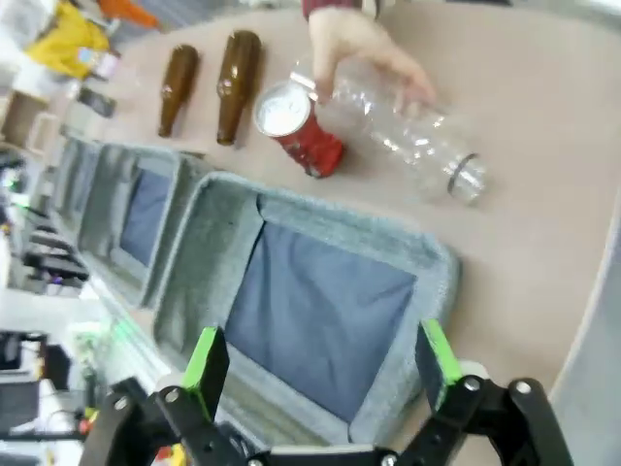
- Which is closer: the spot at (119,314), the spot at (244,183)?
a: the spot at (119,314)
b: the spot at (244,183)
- b
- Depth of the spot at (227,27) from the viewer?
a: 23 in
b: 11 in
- a
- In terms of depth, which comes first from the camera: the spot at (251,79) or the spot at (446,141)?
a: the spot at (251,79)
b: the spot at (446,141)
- b
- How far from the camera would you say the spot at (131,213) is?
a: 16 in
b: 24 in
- b
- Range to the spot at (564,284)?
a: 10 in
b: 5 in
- a
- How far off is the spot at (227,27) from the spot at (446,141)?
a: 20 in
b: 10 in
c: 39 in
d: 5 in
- a
